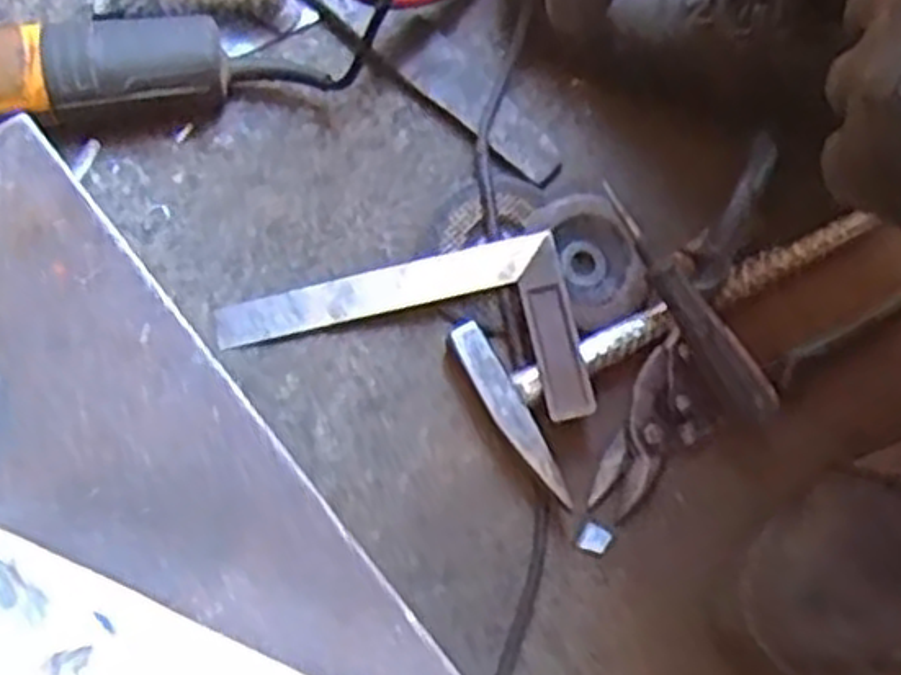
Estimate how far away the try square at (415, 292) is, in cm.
61.6
